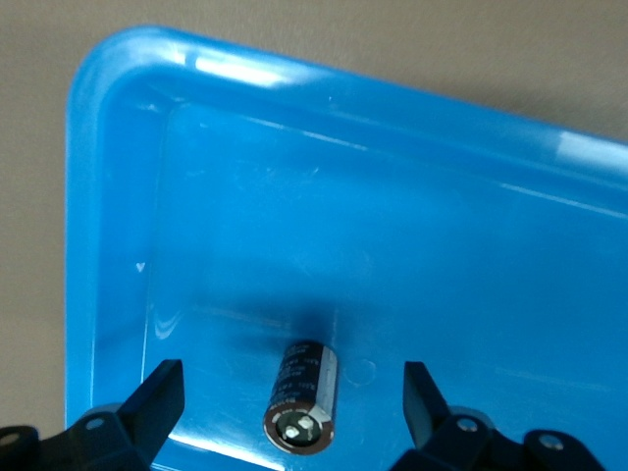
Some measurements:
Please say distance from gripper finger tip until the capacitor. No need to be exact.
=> About 1 cm.
